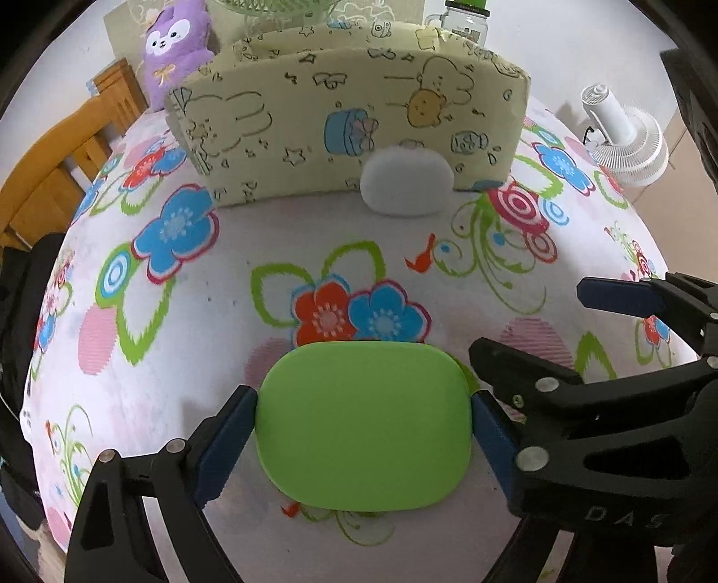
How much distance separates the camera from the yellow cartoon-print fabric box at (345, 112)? about 4.4 in
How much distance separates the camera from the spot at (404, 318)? about 5.4 in
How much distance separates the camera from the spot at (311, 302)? about 5.5 in
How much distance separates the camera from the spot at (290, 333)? about 5.2 in
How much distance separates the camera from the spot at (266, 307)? about 5.5 in
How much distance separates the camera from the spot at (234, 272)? about 5.8 in
